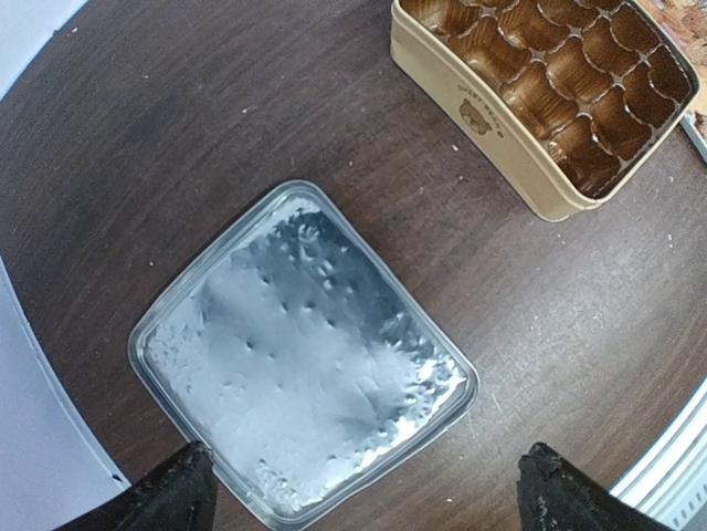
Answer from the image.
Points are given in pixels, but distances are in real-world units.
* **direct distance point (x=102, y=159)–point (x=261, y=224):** 6.5 inches
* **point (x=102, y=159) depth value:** 9.8 inches
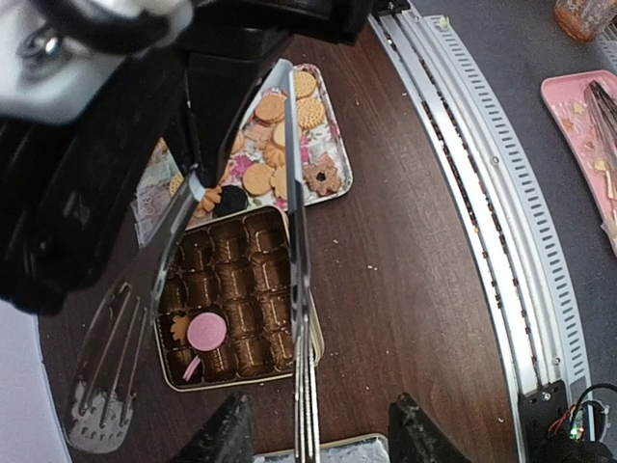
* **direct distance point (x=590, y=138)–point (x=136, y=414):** 30.8 inches
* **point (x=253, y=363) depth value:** 14.0 inches
